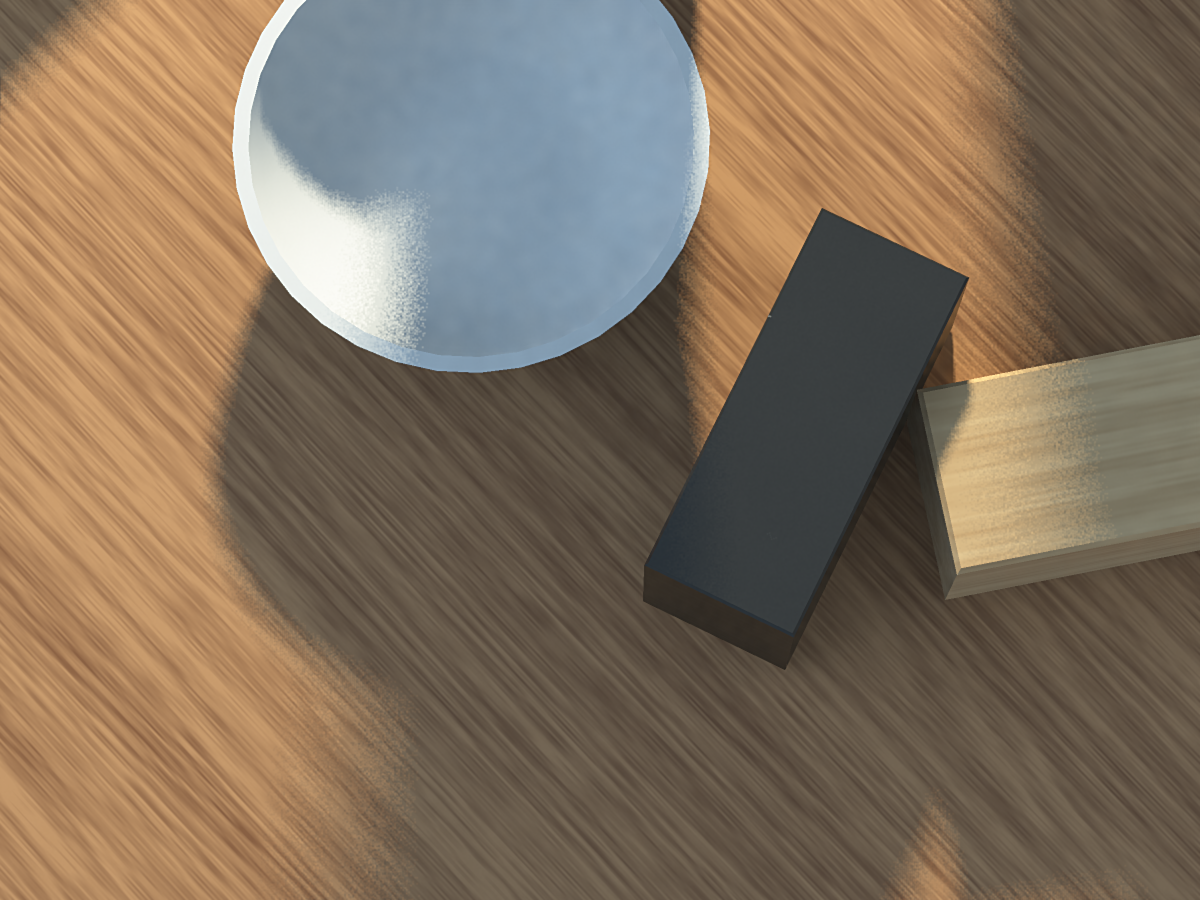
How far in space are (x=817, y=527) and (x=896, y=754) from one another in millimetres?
57

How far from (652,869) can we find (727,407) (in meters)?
0.09

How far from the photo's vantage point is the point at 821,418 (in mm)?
746

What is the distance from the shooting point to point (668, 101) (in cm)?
78.0

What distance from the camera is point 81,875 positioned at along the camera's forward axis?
0.77 m

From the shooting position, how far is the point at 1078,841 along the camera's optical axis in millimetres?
771

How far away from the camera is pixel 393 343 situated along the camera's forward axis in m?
0.76

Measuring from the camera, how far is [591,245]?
2.588 ft

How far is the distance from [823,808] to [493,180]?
13.7 centimetres

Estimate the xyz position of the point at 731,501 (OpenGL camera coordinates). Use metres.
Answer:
(0.024, -0.009, -0.743)

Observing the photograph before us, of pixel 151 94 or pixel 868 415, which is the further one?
pixel 151 94

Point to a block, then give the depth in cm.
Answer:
(802, 438), 74.6 cm

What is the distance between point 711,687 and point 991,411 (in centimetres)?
7.6

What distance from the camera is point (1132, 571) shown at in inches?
30.78

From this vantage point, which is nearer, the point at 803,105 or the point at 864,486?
the point at 864,486

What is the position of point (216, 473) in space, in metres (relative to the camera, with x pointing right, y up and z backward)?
(-0.074, -0.005, -0.786)

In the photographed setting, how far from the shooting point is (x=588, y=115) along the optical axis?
0.80m
